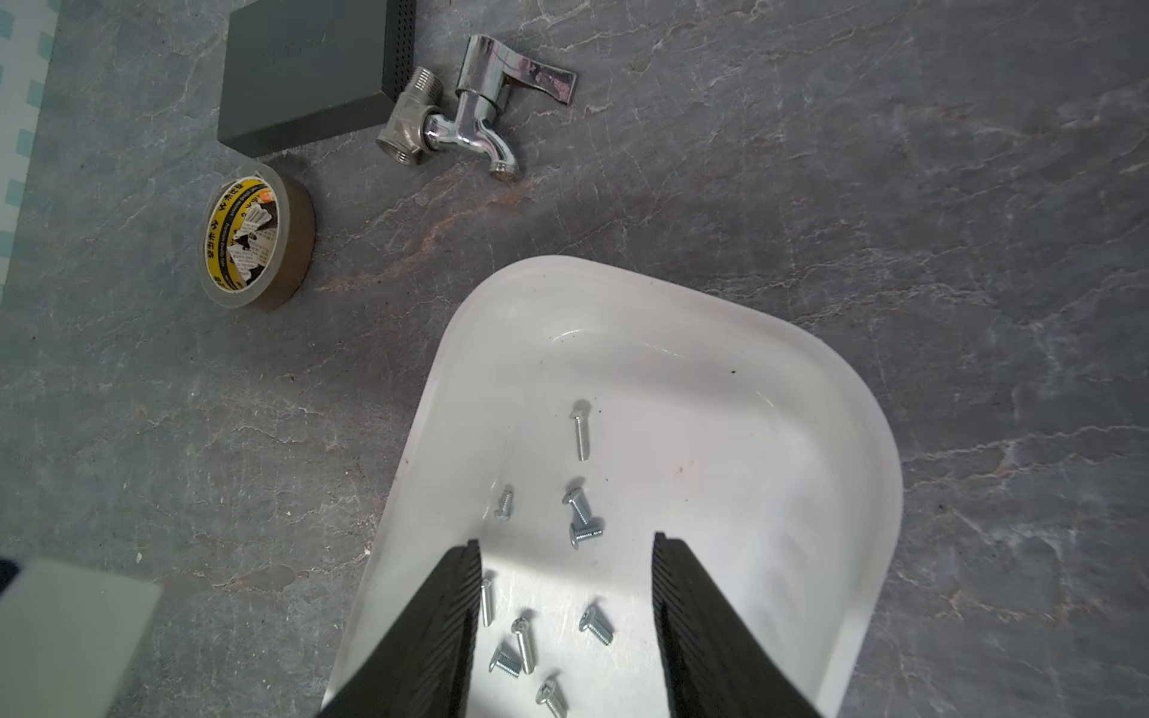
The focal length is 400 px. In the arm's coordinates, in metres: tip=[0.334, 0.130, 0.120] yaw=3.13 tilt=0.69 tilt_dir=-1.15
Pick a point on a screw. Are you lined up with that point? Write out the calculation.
Screw: at (520, 626)
Spot straight below the gripper: (640, 494)
Gap right in the image ≈ -0.062 m
Gap up in the image ≈ -0.066 m
Image right, in the arm's axes = (cos(yaw), sin(yaw)) = (cos(3.13), sin(3.13)) = (-1.000, 0.012)
Image up, in the arm's axes = (-sin(yaw), cos(yaw)) = (-0.012, -1.000)
Move = gap right × image right + gap up × image up = -0.062 × (-1.000, 0.012) + (-0.066) × (-0.012, -1.000) = (0.063, 0.065) m
Target = tip + move = (0.334, 0.130) + (0.063, 0.065) = (0.397, 0.195) m
Length of the move = √(0.063² + 0.065²) = 0.091 m
Lined up (within 0.02 m)? 0.091 ≥ 0.02, so no
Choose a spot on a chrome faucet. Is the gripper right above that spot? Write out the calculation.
Chrome faucet: at (421, 130)
Spot straight below the gripper: (640, 494)
Gap right in the image ≈ -0.122 m
Gap up in the image ≈ 0.191 m
Image right, in the arm's axes = (cos(yaw), sin(yaw)) = (cos(3.13), sin(3.13)) = (-1.000, 0.012)
Image up, in the arm's axes = (-sin(yaw), cos(yaw)) = (-0.012, -1.000)
Move = gap right × image right + gap up × image up = -0.122 × (-1.000, 0.012) + 0.191 × (-0.012, -1.000) = (0.120, -0.192) m
Target = tip + move = (0.334, 0.130) + (0.120, -0.192) = (0.454, -0.062) m
Length of the move = √(0.120² + (-0.192)²) = 0.226 m
Lined up (within 0.02 m)? 0.226 ≥ 0.02, so no
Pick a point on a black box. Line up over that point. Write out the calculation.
Black box: at (317, 66)
Spot straight below the gripper: (640, 494)
Gap right in the image ≈ -0.211 m
Gap up in the image ≈ 0.256 m
Image right, in the arm's axes = (cos(yaw), sin(yaw)) = (cos(3.13), sin(3.13)) = (-1.000, 0.012)
Image up, in the arm's axes = (-sin(yaw), cos(yaw)) = (-0.012, -1.000)
Move = gap right × image right + gap up × image up = -0.211 × (-1.000, 0.012) + 0.256 × (-0.012, -1.000) = (0.208, -0.259) m
Target = tip + move = (0.334, 0.130) + (0.208, -0.259) = (0.542, -0.129) m
Length of the move = √(0.208² + (-0.259)²) = 0.332 m
Lined up already (within 0.02 m)? 0.332 ≥ 0.02, so no
